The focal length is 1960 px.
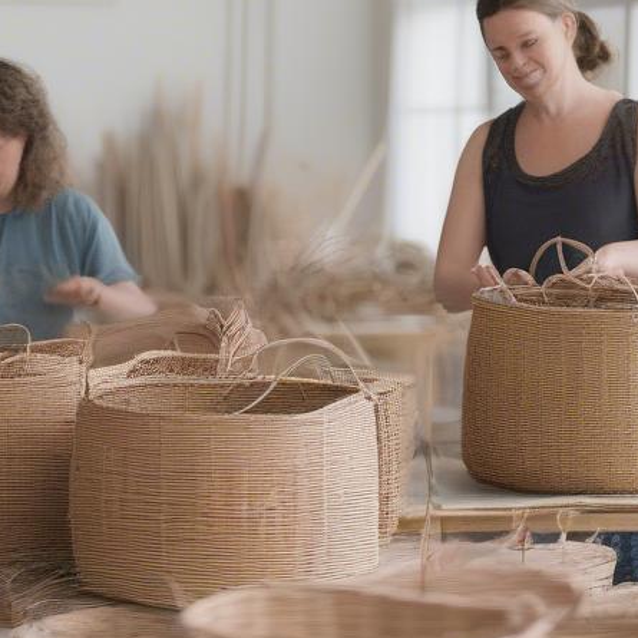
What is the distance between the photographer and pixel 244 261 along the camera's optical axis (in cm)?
692

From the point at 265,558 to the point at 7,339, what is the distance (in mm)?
1297

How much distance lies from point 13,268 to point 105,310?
185 mm

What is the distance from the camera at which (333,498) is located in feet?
7.03

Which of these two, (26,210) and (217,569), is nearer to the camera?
(217,569)

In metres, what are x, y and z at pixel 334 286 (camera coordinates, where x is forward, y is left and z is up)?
(6.06, -0.05, 0.10)

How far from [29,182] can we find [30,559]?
1335mm

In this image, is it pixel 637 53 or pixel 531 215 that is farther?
pixel 637 53

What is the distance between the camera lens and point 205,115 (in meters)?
7.45

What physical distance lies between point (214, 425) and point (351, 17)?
5789 mm

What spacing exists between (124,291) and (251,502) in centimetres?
160

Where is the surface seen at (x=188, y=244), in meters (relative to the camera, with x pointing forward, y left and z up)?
(7.05, 0.47, 0.27)

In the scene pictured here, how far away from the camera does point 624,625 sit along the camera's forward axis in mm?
1951

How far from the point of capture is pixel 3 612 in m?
2.17

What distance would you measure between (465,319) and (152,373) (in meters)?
3.53

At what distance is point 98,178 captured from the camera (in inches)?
285

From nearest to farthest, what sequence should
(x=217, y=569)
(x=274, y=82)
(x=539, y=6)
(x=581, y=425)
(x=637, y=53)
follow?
(x=217, y=569), (x=581, y=425), (x=539, y=6), (x=637, y=53), (x=274, y=82)

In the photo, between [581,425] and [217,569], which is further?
[581,425]

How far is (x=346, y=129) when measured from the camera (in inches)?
304

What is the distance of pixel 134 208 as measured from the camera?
7161 millimetres

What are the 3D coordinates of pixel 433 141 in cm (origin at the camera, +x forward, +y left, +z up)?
(728, -42, 66)

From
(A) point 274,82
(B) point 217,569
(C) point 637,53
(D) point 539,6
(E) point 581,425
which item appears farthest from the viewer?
(A) point 274,82

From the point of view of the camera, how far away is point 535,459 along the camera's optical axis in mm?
2740
